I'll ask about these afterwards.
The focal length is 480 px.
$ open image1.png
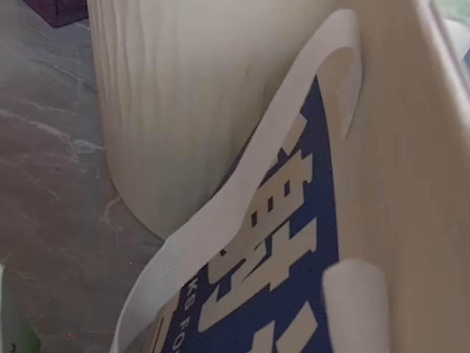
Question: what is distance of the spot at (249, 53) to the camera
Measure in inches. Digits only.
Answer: 8.7

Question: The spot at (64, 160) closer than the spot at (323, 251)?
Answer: Nope

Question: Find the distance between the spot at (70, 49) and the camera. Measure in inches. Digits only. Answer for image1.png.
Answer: 18.9

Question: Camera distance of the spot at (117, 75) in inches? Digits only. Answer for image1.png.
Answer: 11.5

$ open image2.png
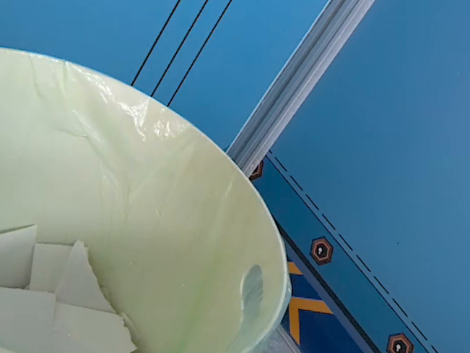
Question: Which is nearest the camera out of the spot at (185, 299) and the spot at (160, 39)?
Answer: spot at (185, 299)

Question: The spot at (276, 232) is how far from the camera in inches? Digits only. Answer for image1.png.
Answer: 5.7

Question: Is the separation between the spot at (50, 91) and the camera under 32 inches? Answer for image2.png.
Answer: Yep

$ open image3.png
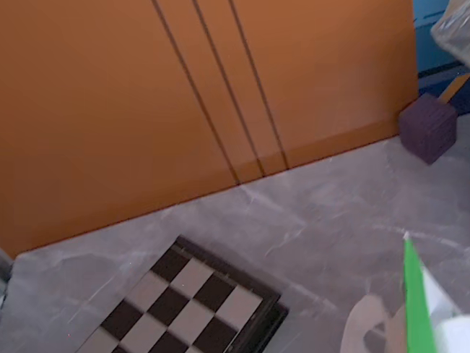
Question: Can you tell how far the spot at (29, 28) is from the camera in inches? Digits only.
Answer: 21.6

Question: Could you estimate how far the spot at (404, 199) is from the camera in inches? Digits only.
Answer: 23.0

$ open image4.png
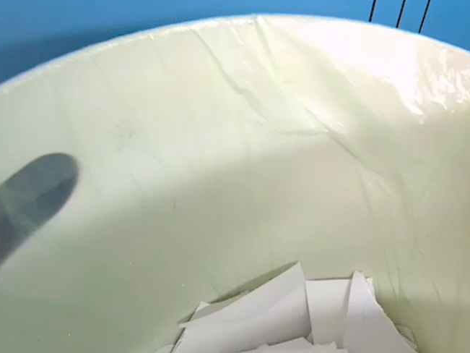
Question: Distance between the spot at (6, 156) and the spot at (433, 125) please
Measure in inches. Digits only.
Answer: 6.4

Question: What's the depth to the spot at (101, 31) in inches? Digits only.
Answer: 12.6

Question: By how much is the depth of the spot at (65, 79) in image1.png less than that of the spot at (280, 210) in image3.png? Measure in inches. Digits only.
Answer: 7.4

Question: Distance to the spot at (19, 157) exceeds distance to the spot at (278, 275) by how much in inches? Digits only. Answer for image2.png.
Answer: 3.2

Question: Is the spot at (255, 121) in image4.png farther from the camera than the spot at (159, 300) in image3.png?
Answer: Nope

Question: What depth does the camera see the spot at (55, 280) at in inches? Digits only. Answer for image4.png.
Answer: 8.2

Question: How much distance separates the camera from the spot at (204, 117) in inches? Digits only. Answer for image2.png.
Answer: 31.7

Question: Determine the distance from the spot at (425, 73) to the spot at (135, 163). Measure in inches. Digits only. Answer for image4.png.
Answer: 4.9

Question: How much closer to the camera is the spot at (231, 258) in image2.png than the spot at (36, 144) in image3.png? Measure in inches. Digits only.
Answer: 8.2

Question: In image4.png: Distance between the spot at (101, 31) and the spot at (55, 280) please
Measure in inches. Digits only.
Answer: 6.4

